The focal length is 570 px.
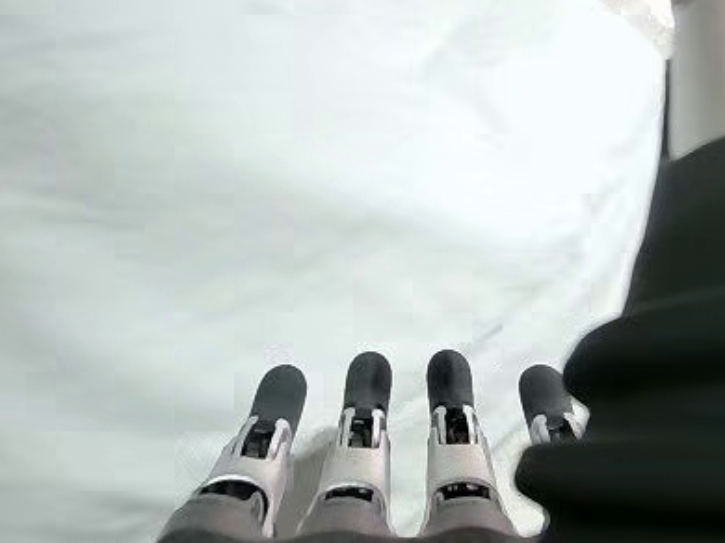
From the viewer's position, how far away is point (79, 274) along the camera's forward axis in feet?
0.890

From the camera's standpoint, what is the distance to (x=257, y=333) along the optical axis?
0.262m

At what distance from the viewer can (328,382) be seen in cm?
25.2

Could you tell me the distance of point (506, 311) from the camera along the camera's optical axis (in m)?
0.302

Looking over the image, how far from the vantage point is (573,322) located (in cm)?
31.1

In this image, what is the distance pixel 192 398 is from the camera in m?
0.252

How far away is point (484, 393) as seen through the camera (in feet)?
0.883

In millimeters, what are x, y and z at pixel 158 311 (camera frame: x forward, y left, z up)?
(266, 90, -17)

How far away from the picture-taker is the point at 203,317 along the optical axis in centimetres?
26.5

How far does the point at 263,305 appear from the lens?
0.269 m
